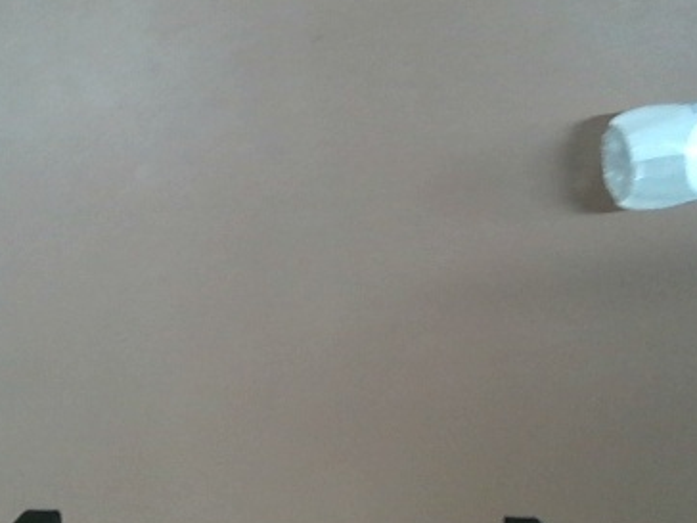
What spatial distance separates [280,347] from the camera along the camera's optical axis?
2.012ft

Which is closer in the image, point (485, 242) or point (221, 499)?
point (485, 242)

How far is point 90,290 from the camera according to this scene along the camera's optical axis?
0.601m

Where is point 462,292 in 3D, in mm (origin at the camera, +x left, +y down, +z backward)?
(-92, 25, -607)

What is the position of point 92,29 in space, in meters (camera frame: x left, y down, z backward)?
(0.194, -0.176, -0.561)

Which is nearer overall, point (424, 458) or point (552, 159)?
point (552, 159)

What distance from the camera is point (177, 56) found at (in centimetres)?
56.6

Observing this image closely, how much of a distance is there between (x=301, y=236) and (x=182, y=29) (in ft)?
0.597

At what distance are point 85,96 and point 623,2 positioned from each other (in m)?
0.416

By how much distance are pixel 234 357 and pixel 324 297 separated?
9.1cm

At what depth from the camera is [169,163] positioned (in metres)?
0.582

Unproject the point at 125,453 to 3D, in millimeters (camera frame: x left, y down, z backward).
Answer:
(192, 165, -629)

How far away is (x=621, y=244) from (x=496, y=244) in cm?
10.0

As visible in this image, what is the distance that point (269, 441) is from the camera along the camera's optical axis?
2.065ft

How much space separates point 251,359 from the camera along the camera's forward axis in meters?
0.615

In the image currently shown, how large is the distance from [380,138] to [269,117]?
8.8 centimetres

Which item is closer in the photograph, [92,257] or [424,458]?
[92,257]

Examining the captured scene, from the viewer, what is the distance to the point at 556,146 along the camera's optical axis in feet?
1.919

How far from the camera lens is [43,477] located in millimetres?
633

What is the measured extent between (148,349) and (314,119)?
0.764 ft

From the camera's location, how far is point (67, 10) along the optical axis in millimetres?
558
